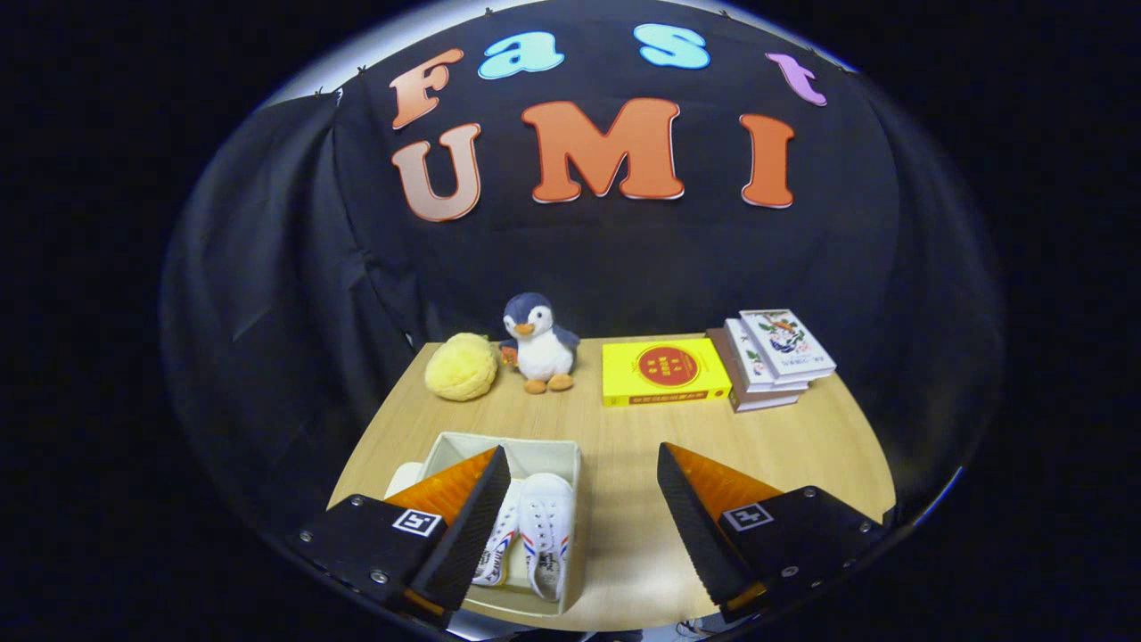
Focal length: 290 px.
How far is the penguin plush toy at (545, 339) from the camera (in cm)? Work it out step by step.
Physical span ≈ 12.4 cm
Edges: (515, 358), (563, 328)
Span in the image = √((563 - 515)² + (358 - 328)²) = 57 px
Distance = focal length × physical span / span in the image = 290 × 12.4 / 57 = 63.1 cm
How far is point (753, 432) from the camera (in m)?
0.46
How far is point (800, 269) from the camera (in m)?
0.66
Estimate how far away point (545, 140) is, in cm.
57.8
